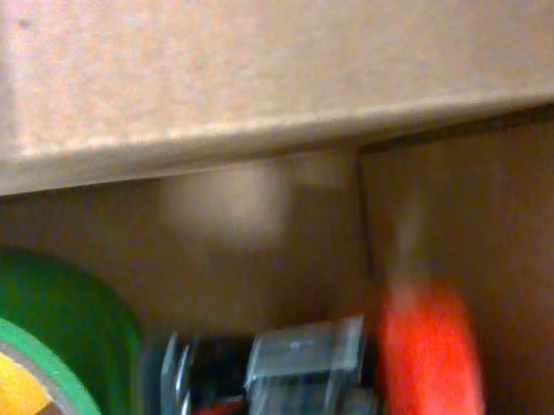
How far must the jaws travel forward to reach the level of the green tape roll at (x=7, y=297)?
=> 0.012 m
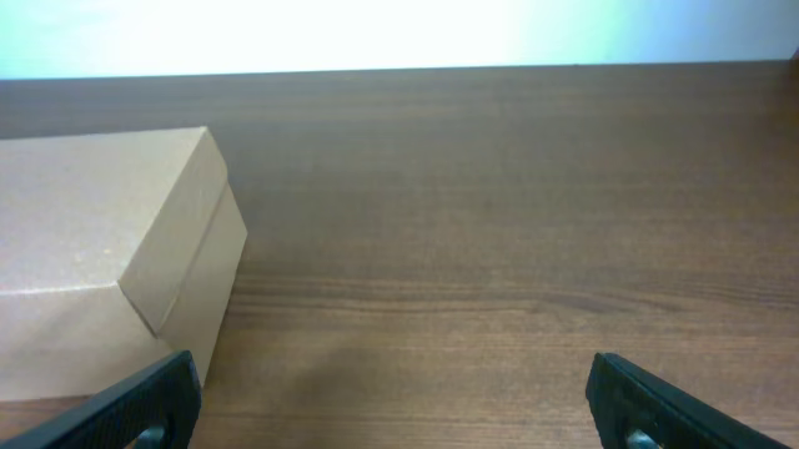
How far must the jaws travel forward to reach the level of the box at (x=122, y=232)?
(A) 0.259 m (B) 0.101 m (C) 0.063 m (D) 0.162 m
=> B
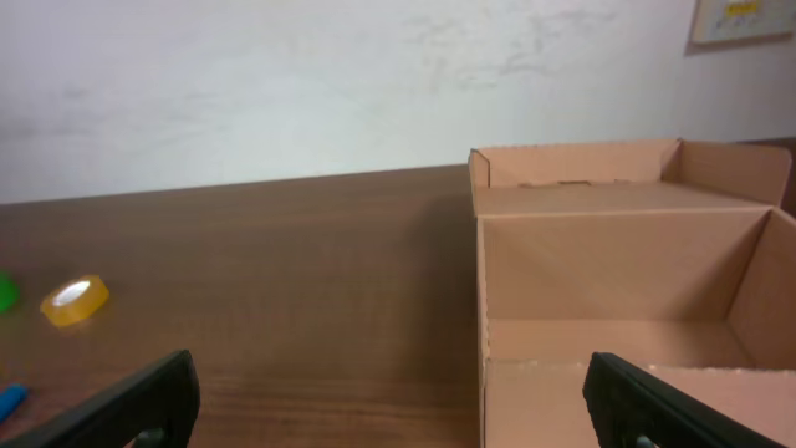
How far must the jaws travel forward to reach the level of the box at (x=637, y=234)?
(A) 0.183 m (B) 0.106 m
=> A
